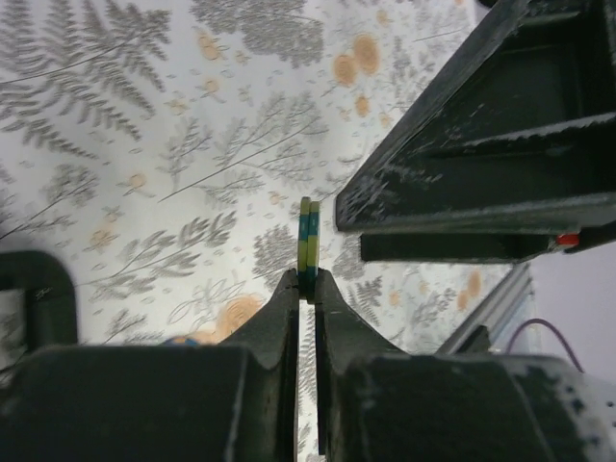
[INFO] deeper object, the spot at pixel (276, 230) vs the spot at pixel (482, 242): spot at pixel (276, 230)
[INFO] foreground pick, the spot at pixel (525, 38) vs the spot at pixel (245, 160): spot at pixel (525, 38)
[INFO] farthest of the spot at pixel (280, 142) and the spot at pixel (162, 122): spot at pixel (280, 142)
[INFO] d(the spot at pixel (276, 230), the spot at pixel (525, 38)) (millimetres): 227
